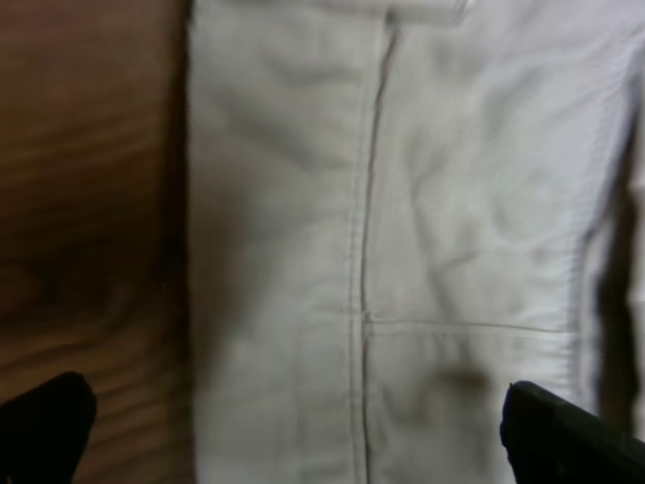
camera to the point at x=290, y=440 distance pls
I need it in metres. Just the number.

0.128

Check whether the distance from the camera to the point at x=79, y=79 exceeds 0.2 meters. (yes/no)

no

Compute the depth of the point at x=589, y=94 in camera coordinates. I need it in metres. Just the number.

0.134

